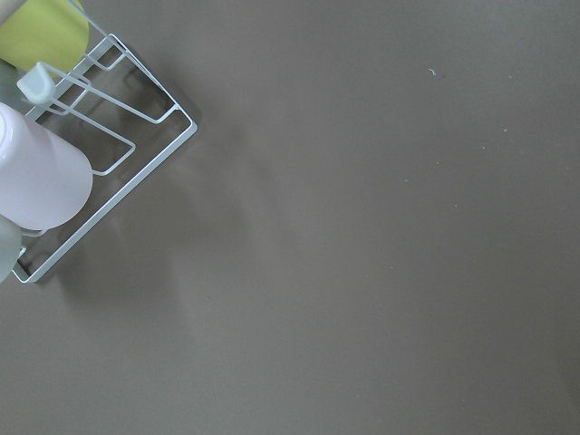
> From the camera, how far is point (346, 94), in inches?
Depth: 15.7 in.
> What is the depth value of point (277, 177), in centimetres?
Its depth is about 39.8 cm.
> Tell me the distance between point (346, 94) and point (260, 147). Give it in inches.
About 3.7 in apart.
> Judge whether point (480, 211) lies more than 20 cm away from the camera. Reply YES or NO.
YES
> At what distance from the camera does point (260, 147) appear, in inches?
Around 15.8 in.
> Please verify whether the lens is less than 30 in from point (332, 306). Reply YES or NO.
YES
